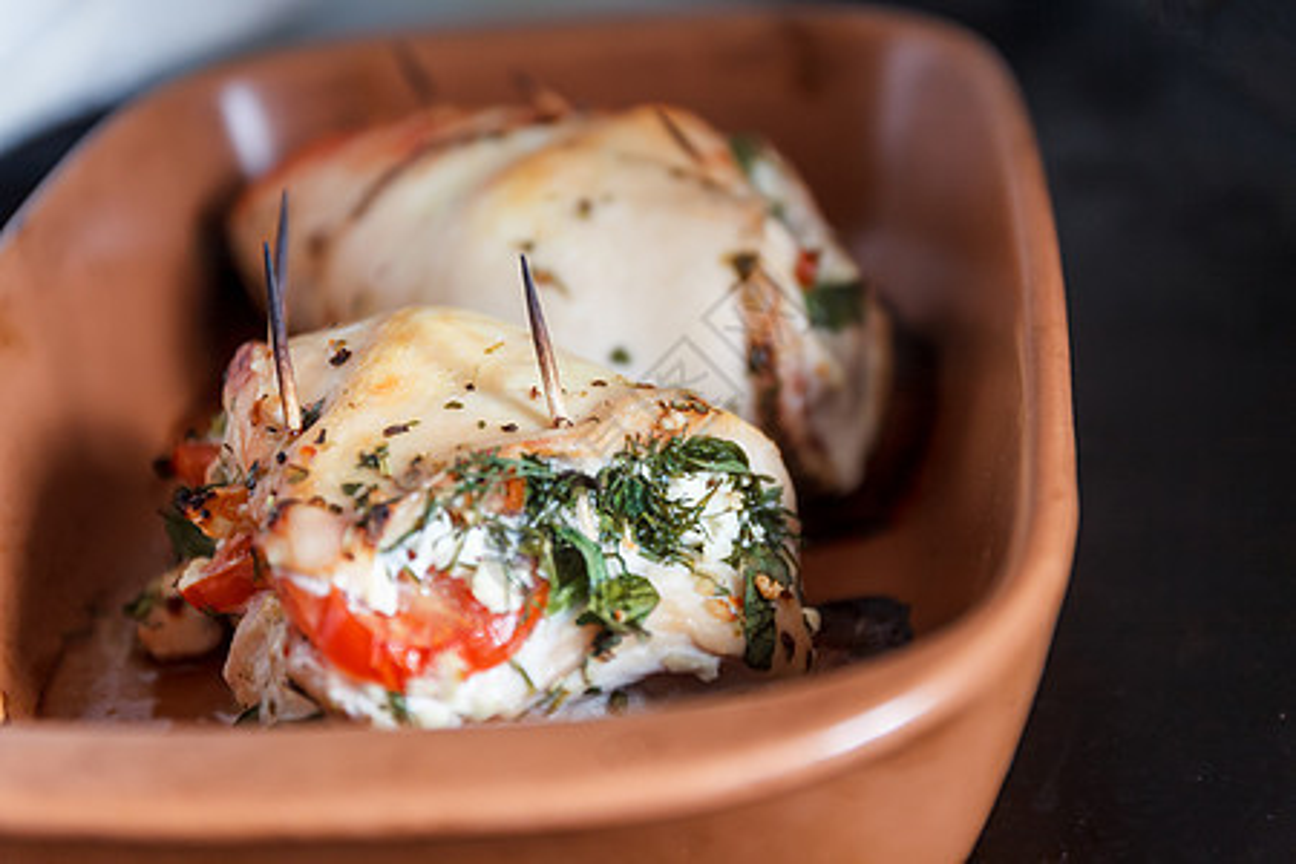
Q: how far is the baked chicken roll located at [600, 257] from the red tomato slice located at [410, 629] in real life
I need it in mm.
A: 98 millimeters
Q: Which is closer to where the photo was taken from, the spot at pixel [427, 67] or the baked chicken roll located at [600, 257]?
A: The baked chicken roll located at [600, 257]
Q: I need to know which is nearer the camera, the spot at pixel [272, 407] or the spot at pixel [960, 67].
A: The spot at pixel [272, 407]
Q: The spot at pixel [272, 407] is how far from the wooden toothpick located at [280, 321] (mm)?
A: 13 millimeters
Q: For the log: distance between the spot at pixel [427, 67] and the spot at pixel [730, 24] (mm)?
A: 62 millimeters
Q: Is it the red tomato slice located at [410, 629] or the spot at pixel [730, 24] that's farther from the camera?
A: The spot at pixel [730, 24]
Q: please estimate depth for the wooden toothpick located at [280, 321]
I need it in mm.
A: 312 millimeters
